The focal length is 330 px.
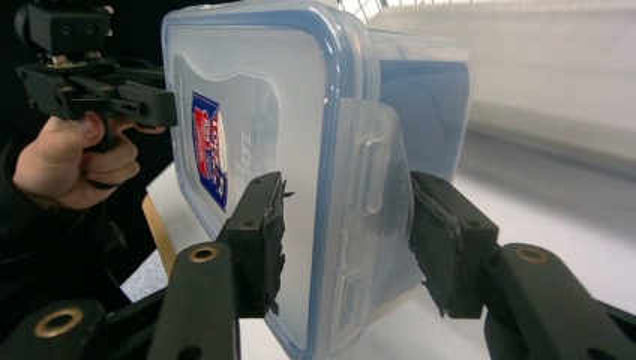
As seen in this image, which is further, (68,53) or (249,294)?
(68,53)

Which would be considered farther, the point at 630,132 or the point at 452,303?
the point at 630,132

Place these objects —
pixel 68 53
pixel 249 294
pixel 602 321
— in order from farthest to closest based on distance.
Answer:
pixel 68 53, pixel 249 294, pixel 602 321

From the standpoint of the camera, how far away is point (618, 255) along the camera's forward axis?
0.175 meters

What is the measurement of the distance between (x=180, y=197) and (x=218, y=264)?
0.405 m

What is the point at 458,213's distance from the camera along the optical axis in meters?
0.077

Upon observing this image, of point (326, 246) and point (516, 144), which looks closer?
point (326, 246)

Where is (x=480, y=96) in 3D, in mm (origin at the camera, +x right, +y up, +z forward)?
(135, 68, 268)

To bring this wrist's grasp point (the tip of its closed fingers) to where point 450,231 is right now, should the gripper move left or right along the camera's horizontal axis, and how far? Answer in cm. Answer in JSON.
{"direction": "right", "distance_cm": 2.2}

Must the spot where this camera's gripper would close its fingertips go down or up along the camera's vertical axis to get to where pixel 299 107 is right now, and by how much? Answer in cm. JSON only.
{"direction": "up", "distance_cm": 2.8}

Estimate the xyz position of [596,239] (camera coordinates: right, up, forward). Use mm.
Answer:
(158, -34, 184)

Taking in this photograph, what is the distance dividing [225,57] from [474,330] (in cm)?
20.2

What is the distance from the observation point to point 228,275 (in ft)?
0.193

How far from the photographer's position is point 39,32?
22.1 cm

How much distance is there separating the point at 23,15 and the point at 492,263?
12.34 inches

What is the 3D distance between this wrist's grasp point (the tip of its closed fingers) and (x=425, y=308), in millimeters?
134

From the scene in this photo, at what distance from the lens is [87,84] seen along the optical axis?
0.217 m

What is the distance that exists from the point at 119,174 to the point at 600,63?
0.387 metres

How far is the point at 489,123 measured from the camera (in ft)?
0.812

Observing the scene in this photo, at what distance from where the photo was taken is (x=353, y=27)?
81mm

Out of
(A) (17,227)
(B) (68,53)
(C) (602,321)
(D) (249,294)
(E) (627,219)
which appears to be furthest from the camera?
(A) (17,227)

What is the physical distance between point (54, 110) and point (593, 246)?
13.62 inches

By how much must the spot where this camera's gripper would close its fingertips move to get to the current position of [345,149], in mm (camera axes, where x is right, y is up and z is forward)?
(-2, 14, -29)

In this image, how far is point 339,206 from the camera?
0.088 meters

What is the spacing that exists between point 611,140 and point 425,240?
18.6 centimetres

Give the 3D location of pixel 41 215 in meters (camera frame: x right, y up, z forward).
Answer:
(-0.248, -0.032, 0.290)

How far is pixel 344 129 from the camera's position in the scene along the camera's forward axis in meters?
0.082
